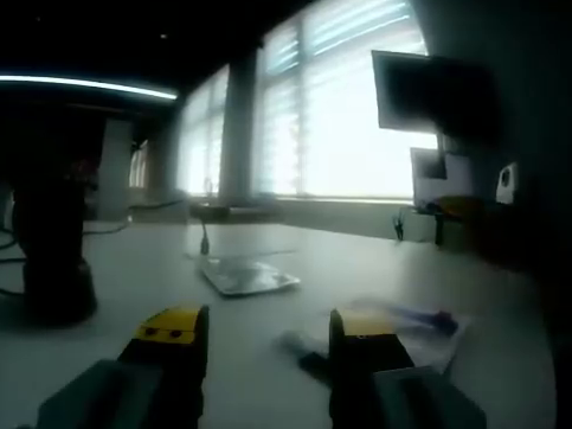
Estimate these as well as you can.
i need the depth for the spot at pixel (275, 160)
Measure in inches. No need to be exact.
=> around 94 in
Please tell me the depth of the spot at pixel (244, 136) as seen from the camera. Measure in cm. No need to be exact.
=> around 280 cm
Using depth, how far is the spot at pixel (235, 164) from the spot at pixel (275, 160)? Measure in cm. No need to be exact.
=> around 76 cm
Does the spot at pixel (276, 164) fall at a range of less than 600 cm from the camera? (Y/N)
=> Y
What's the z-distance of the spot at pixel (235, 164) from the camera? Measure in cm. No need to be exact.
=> around 294 cm
